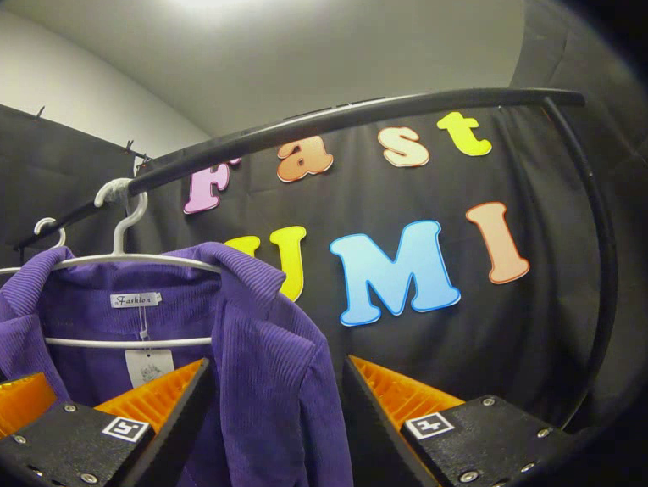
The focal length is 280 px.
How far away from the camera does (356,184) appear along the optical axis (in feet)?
3.082

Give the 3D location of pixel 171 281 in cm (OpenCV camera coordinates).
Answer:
(-15.3, 4.5, 24.3)

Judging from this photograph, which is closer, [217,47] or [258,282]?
[258,282]

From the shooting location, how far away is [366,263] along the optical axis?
81.0 cm

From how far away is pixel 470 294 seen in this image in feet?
2.278

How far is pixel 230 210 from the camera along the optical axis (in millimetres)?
1021

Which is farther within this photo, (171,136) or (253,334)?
(171,136)

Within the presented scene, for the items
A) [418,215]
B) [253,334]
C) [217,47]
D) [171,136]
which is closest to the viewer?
[253,334]

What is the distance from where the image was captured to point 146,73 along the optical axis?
1515 mm

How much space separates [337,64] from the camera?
1.900 m

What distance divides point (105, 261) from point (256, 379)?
19.8 centimetres

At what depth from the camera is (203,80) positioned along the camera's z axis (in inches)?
72.09

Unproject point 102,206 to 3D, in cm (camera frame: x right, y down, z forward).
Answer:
(-23.4, -4.4, 21.6)

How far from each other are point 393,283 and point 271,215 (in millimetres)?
508

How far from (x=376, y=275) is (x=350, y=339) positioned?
222 mm

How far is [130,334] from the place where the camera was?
208 mm

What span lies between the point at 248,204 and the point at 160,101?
2035 mm

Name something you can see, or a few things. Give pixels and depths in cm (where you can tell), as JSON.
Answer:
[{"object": "white hanger", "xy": [120, 257]}, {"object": "rail", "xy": [344, 120], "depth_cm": 17.2}]
